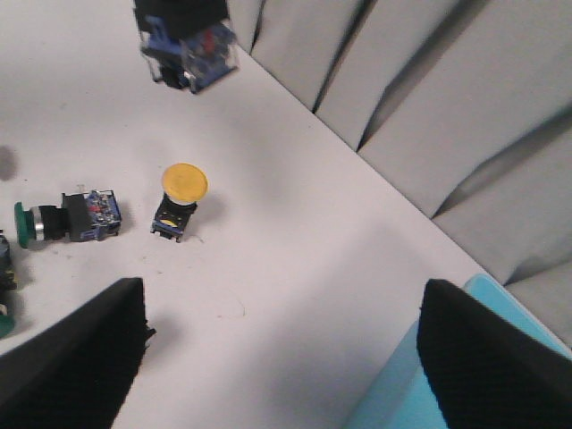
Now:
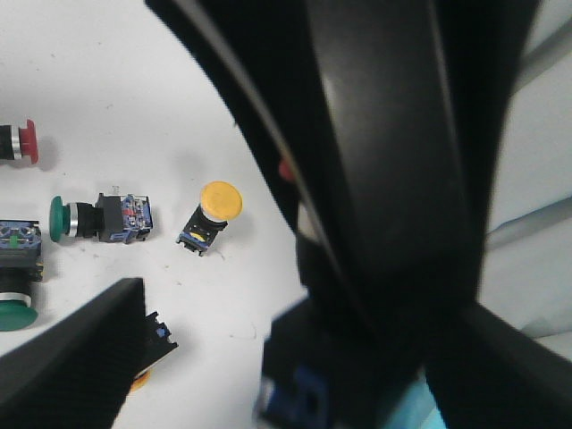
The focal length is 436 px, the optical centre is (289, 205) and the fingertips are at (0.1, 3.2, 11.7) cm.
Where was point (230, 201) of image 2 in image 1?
[193, 182]
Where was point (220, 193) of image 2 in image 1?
[182, 175]
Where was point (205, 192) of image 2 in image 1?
[166, 176]
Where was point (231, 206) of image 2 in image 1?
[195, 186]
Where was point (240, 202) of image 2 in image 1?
[205, 181]
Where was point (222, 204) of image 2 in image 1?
[185, 185]
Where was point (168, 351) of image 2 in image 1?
[147, 338]
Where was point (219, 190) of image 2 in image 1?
[181, 172]
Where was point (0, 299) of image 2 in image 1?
out of view
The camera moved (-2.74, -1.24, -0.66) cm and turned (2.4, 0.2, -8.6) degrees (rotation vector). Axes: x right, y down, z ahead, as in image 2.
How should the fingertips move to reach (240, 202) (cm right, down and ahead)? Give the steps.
Same point in image 1: (205, 181)
Lens distortion: small
With the camera's turn undone = (205, 181) rotated by (-2.4, -0.2, 8.6) degrees = (207, 187)
Shift in x = 207 − 240 = -33 px
Pixels from centre = 207 − 289 = -82 px
Depth = (focal length × move right − pixels from centre × move ahead) ÷ shift = (436 × (-2.74) − (-82) × (-0.66)) ÷ (-33) = (-1194.64 − 54.12) ÷ (-33) = -1248.76 ÷ (-33) = 37.8 cm
Right of the camera = (x − centre x) × depth ÷ focal length = (240 − 289) × 37.8 ÷ 436 = -4.2 cm
Down from the camera = (y − centre y) × depth ÷ focal length = (202 − 205) × 37.8 ÷ 436 = -0.3 cm
Offset = (right, down, depth) − fingertips = (-4.2, -0.3, 37.8) − (0.1, 3.2, 11.7) = (-4.3, -3.5, 26.1) cm
Would the fingertips close on that exact spot? no
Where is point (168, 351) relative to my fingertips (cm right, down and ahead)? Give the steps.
Same point in image 1: (147, 338)
Lens distortion: small
With the camera's turn undone = (147, 338) rotated by (-2.4, -0.2, 8.6) degrees = (124, 335)
Shift in x = 124 − 168 = -44 px
Pixels from centre = 124 − 289 = -165 px
Depth = (focal length × move right − pixels from centre × move ahead) ÷ shift = (436 × (-2.74) − (-165) × (-0.66)) ÷ (-44) = (-1194.64 − 108.9) ÷ (-44) = -1303.54 ÷ (-44) = 29.6 cm
Right of the camera = (x − centre x) × depth ÷ focal length = (168 − 289) × 29.6 ÷ 436 = -8.2 cm
Down from the camera = (y − centre y) × depth ÷ focal length = (351 − 205) × 29.6 ÷ 436 = 9.9 cm
Offset = (right, down, depth) − fingertips = (-8.2, 9.9, 29.6) − (0.1, 3.2, 11.7) = (-8.3, 6.7, 17.9) cm
Would the fingertips close on that exact spot? no
